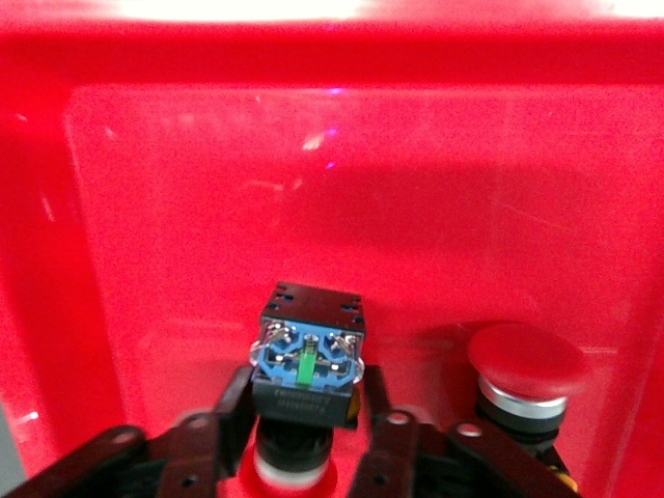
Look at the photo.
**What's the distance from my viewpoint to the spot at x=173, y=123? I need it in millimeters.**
132 millimeters

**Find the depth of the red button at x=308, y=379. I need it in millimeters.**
134 millimeters

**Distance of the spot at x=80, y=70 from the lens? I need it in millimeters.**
119 millimeters

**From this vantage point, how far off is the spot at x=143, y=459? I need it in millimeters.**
108 millimeters

